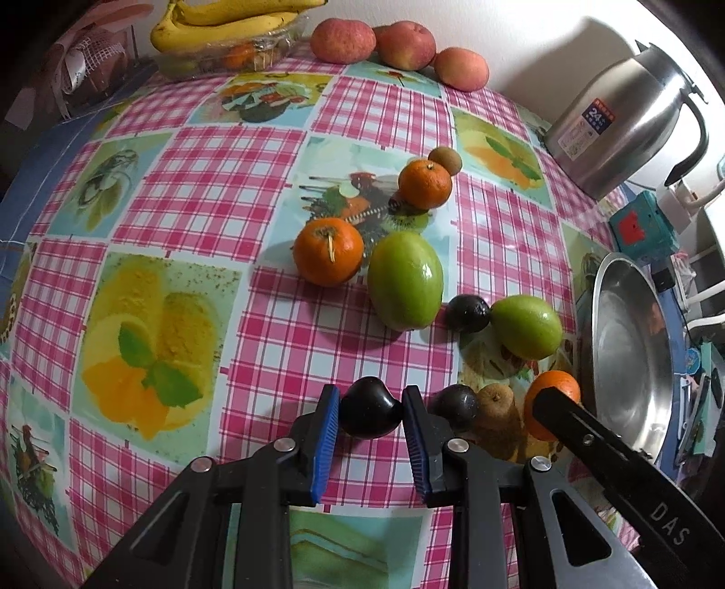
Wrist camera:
Can you confirm whether the green fruit at (x=403, y=271) is narrower than 6.2 cm?
A) Yes
B) No
Answer: A
Image-space vertical direction of the small brown fruit at (x=447, y=156) relative to the green fruit at (x=403, y=271): up or down?
A) up
B) down
Answer: A
